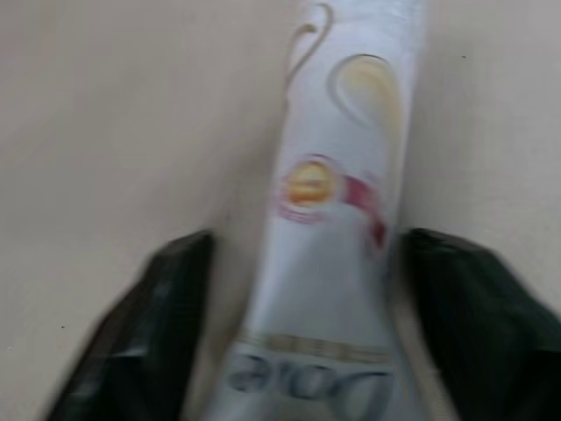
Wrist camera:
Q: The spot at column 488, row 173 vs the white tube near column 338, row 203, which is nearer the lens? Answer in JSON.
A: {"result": "white tube near column 338, row 203"}
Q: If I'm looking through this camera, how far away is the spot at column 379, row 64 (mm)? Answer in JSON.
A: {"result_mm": 94}
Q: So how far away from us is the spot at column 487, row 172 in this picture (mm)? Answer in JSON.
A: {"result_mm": 109}
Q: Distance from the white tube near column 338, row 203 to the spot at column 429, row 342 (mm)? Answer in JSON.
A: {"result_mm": 40}
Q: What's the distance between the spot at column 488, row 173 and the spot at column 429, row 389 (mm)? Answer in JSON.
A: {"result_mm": 69}
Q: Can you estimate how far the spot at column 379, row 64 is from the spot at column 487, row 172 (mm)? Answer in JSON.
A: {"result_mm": 51}
